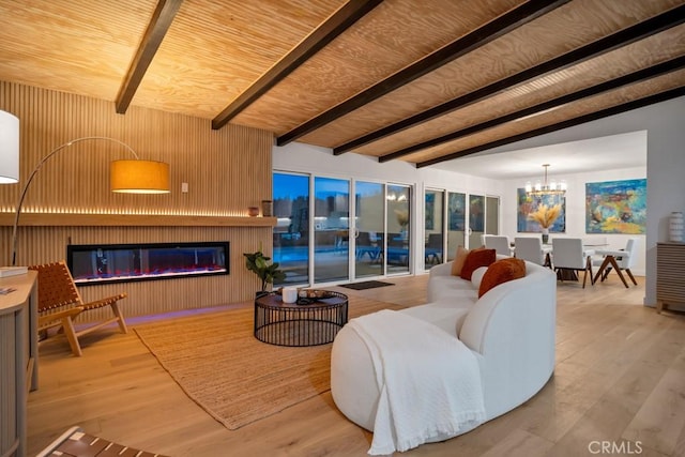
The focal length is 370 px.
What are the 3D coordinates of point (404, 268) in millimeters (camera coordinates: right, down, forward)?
(1367, 879, 8133)

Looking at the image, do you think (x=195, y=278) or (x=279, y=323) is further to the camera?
(x=195, y=278)

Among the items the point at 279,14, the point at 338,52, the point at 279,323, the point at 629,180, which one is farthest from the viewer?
the point at 629,180

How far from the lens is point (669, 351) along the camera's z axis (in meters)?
3.26

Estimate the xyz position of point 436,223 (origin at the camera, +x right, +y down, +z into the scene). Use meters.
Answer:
(2.25, -0.13, 8.80)

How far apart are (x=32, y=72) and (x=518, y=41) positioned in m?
4.66

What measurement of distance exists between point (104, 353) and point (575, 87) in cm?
583

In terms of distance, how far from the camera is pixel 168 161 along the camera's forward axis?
477 centimetres

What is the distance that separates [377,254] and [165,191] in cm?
461

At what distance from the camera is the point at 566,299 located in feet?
18.1

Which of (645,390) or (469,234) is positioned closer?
(645,390)

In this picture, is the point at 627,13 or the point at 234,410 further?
the point at 627,13

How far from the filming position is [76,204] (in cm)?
416

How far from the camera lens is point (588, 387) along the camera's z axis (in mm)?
2525

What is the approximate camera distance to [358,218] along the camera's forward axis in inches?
284

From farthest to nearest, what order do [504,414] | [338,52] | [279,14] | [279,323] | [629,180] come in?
[629,180], [279,323], [338,52], [279,14], [504,414]

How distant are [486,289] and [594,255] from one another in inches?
252

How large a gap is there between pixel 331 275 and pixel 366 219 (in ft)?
4.45

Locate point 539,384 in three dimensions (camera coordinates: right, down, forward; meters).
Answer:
(1.33, 1.05, 2.46)

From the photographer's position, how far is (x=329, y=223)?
6.78 m

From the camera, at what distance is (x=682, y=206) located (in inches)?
188

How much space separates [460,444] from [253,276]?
413 cm

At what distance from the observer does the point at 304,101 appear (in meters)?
4.57
